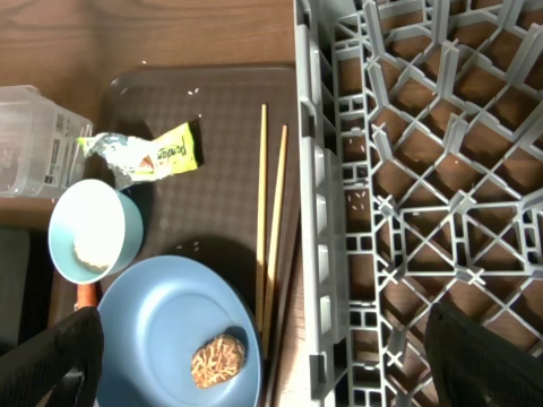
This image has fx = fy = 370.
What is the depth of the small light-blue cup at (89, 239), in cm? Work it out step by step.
Actual size: about 12.3 cm
Edge pixels: (66, 279), (118, 192)
Size in pixels = sqrt((118 - 66)^2 + (279 - 192)^2) = 101 px
Distance = focal length * actual size / size in pixels = 370 * 12.3 / 101 = 45.1 cm
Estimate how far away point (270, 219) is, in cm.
38.4
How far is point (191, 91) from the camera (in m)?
0.45
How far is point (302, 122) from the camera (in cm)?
28.5
